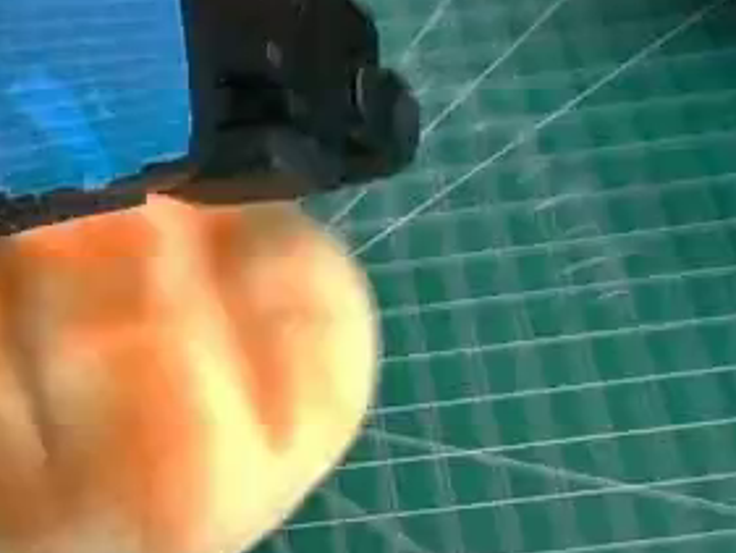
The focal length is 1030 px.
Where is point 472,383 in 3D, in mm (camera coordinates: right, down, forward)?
(19, 20, 195)

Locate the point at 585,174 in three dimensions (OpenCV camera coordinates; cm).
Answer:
(4.2, -2.0, 21.6)

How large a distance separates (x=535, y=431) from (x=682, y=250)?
47 mm

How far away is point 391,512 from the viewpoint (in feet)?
0.60

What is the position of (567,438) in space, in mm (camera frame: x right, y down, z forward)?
(35, 29, 190)

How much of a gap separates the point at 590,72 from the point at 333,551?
0.12 meters

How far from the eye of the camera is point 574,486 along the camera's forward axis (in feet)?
0.61

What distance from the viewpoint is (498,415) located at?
0.630 ft

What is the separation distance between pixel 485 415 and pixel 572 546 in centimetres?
2.7

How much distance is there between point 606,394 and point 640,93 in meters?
0.07

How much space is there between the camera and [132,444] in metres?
0.13

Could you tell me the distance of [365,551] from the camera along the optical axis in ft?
0.59

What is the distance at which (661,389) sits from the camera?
19.5cm

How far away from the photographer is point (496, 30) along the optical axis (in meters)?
0.23

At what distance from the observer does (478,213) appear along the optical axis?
0.21 meters

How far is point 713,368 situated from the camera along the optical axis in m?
0.20
